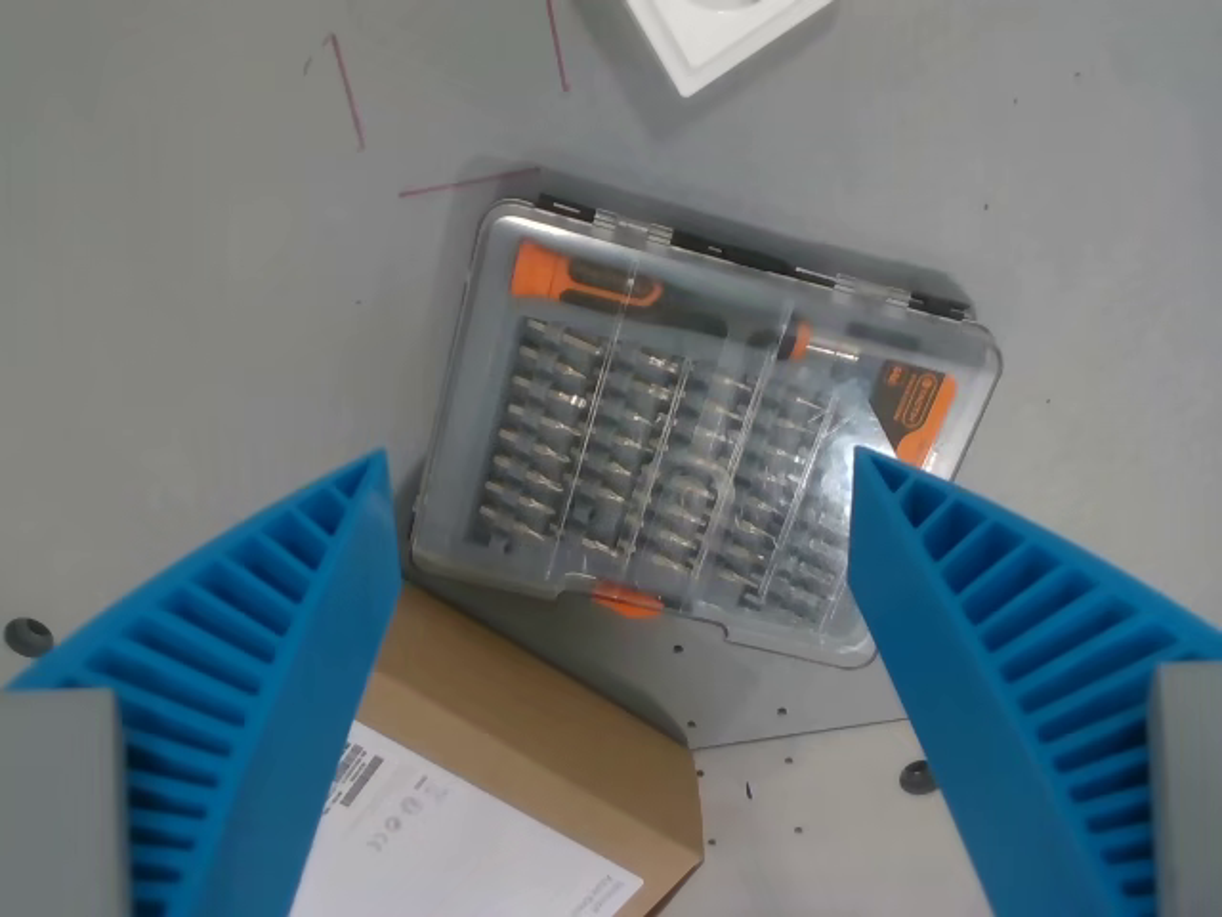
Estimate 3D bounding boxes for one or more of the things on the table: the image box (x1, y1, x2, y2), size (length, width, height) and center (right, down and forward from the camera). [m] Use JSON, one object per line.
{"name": "clear plastic screwdriver set", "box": [412, 201, 1001, 667], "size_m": [0.168, 0.136, 0.026], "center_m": [0.027, -0.005, 0.393]}

